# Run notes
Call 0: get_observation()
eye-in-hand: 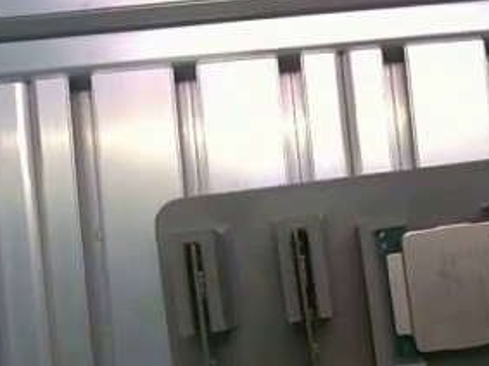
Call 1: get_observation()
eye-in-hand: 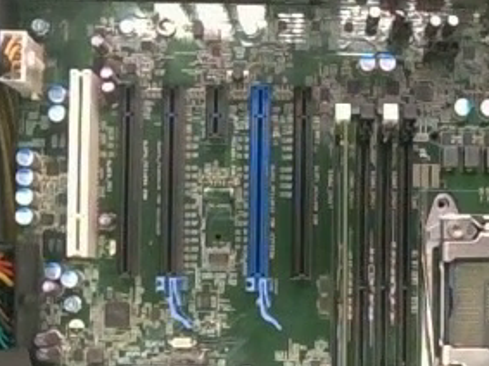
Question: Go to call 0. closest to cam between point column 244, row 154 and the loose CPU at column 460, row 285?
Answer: the loose CPU at column 460, row 285

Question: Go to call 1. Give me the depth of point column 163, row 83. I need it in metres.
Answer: around 0.342 metres

